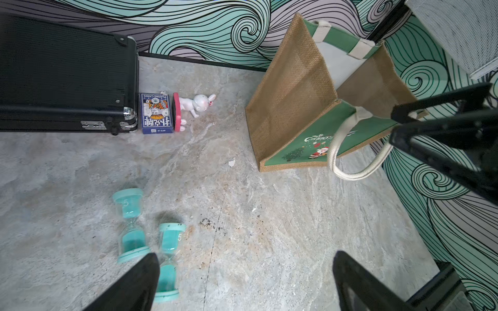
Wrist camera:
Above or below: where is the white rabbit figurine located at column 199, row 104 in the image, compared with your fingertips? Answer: above
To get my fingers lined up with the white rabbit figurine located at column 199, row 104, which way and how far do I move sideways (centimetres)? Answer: left 10.7 centimetres
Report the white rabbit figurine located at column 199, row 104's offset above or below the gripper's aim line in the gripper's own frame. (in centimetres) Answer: up 1.1 centimetres
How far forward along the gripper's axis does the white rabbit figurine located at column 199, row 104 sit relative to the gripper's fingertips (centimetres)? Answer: 35.6 centimetres
